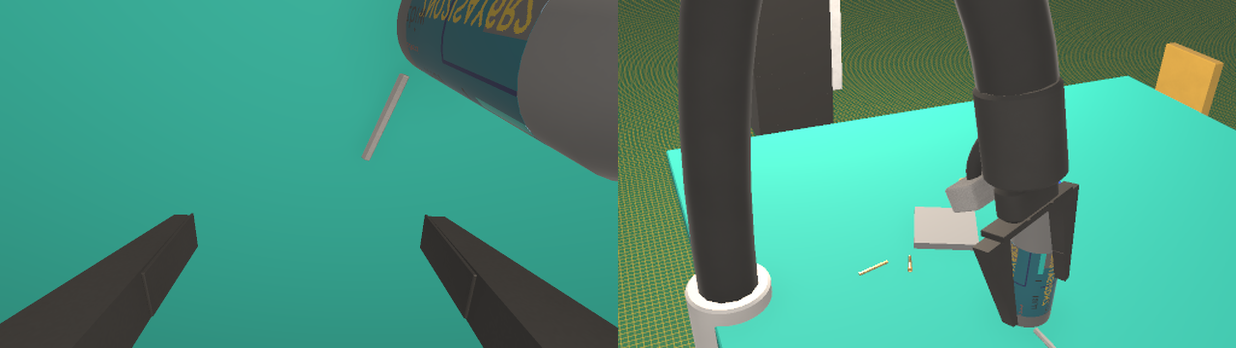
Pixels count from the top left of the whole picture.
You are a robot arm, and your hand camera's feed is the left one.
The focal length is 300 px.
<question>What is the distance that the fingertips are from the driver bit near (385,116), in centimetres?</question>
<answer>10.7 cm</answer>
